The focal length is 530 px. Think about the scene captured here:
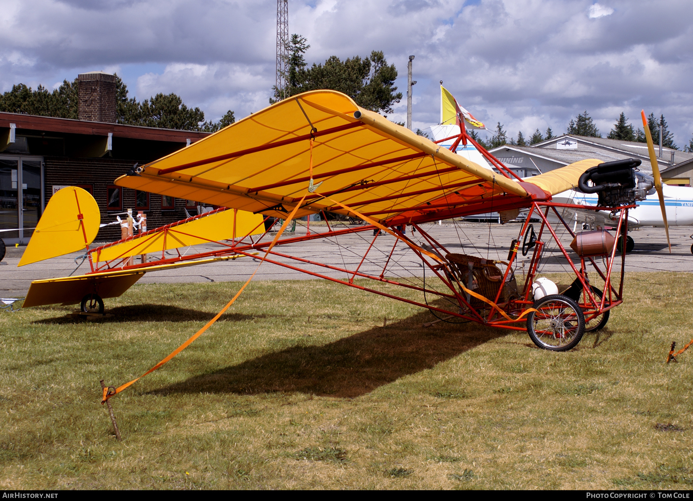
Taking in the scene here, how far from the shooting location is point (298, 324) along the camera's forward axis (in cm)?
855

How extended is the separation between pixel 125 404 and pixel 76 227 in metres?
4.61

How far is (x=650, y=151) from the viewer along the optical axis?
21.4 feet

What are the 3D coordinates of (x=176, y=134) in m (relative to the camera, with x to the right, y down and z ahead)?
(-7.68, -5.23, 23.94)

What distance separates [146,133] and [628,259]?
19437 millimetres

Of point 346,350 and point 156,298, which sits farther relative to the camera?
point 156,298

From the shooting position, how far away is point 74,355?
6.58 m

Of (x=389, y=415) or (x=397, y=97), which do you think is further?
(x=397, y=97)

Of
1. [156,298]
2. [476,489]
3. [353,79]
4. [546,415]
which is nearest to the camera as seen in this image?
[476,489]

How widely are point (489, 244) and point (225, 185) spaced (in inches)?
752

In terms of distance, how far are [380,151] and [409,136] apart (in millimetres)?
785

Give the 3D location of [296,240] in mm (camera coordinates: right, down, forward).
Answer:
(-604, -116, 6383)

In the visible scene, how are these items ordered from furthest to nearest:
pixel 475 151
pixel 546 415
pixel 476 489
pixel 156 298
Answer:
pixel 475 151
pixel 156 298
pixel 546 415
pixel 476 489

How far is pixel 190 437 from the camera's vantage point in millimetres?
4234

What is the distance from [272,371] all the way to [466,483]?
316 centimetres

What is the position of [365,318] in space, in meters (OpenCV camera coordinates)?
(0.33, 1.16, 9.07)

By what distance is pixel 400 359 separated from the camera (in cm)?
671

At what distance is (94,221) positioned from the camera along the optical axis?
8461mm

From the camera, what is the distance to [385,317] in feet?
29.8

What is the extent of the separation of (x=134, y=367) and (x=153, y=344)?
3.53 feet

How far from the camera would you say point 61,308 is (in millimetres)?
9422

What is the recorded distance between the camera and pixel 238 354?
22.3 feet
